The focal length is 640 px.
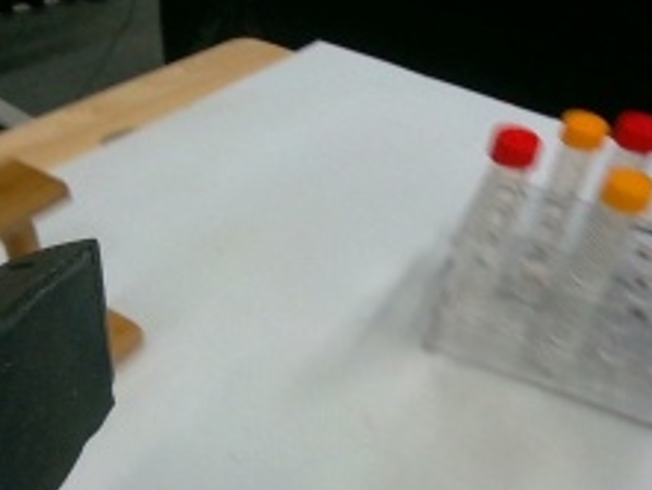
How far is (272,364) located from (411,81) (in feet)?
1.235

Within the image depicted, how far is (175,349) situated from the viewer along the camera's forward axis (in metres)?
0.327

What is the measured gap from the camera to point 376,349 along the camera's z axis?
33.7cm

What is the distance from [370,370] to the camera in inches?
12.83

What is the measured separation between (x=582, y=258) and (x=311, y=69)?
0.396m

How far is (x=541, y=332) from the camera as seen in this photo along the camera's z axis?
302 mm

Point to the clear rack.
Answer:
(618,332)

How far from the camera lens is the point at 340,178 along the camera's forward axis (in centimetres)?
46.6

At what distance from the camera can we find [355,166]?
48.0cm

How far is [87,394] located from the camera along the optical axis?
0.281ft

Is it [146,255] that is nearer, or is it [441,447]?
[441,447]

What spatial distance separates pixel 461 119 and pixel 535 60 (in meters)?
0.617

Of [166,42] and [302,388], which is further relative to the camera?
[166,42]

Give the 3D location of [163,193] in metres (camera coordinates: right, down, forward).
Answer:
(-0.108, -0.035, 0.435)

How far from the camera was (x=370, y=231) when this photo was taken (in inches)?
16.43

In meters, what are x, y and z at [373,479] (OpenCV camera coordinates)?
(0.021, 0.102, 0.277)

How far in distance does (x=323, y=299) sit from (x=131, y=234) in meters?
0.127

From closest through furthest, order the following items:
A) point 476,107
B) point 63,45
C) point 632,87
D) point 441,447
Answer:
point 441,447 < point 476,107 < point 632,87 < point 63,45
